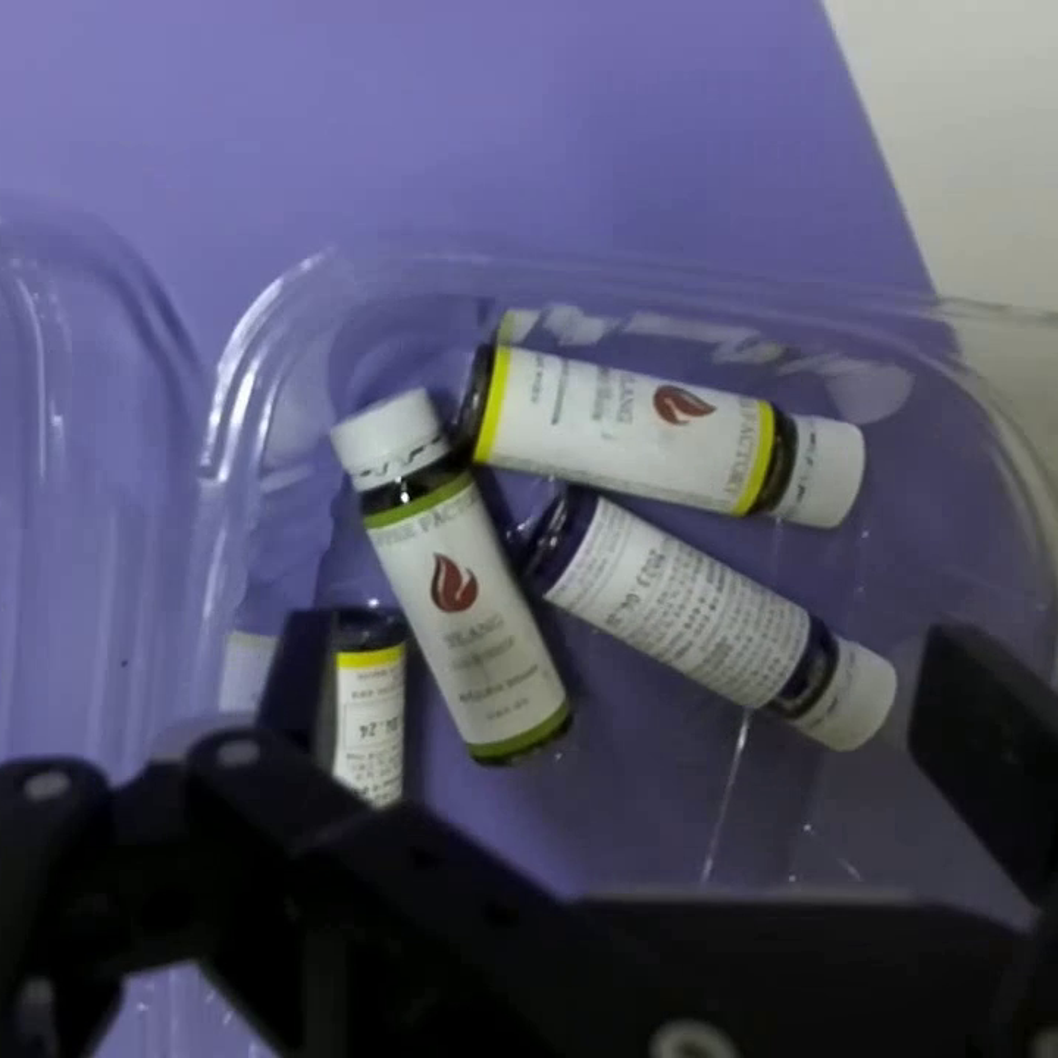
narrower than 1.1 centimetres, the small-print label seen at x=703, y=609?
Nope.

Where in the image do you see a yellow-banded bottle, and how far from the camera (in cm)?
x=617, y=428, 20.8 centimetres

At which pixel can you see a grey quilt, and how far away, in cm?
Not in view.

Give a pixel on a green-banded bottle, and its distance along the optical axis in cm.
x=465, y=616, 21.8 centimetres

